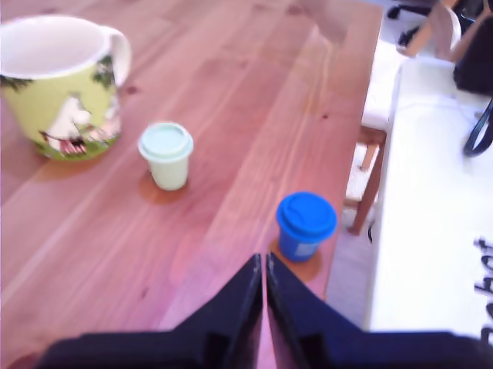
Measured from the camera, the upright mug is 22 cm away.
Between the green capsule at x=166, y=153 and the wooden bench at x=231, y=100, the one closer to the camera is the green capsule.
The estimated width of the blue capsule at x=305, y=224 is 3 cm.
